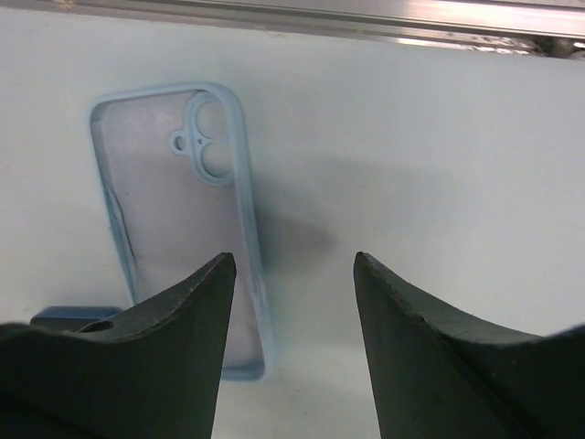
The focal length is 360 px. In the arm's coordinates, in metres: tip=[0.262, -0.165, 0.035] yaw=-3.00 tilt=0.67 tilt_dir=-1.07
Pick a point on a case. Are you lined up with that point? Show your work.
Case: pixel (174, 201)
Spot straight below the gripper: (306, 240)
Offset right in the image ≈ -0.071 m
Offset up in the image ≈ 0.015 m
Image right, in the arm's axes = (cos(yaw), sin(yaw)) = (cos(-3.00), sin(-3.00)) = (-0.990, -0.141)
Image up, in the arm's axes = (-sin(yaw), cos(yaw)) = (0.141, -0.990)
Move = offset right × image right + offset up × image up = -0.071 × (-0.990, -0.141) + 0.015 × (0.141, -0.990) = (0.072, -0.005) m
Target = tip + move = (0.262, -0.165) + (0.072, -0.005) = (0.334, -0.170) m
Length of the move = √(0.072² + (-0.005)²) = 0.072 m
Lined up (within 0.02 m)? 0.072 ≥ 0.02, so no
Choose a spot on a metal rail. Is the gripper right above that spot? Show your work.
Metal rail: pixel (366, 23)
Spot straight below the gripper: (306, 240)
Offset right in the image ≈ 0.023 m
Offset up in the image ≈ 0.095 m
Image right, in the arm's axes = (cos(yaw), sin(yaw)) = (cos(-3.00), sin(-3.00)) = (-0.990, -0.141)
Image up, in the arm's axes = (-sin(yaw), cos(yaw)) = (0.141, -0.990)
Move = offset right × image right + offset up × image up = 0.023 × (-0.990, -0.141) + 0.095 × (0.141, -0.990) = (-0.009, -0.097) m
Target = tip + move = (0.262, -0.165) + (-0.009, -0.097) = (0.253, -0.262) m
Length of the move = √((-0.009)² + (-0.097)²) = 0.097 m
Lined up (within 0.02 m)? 0.097 ≥ 0.02, so no
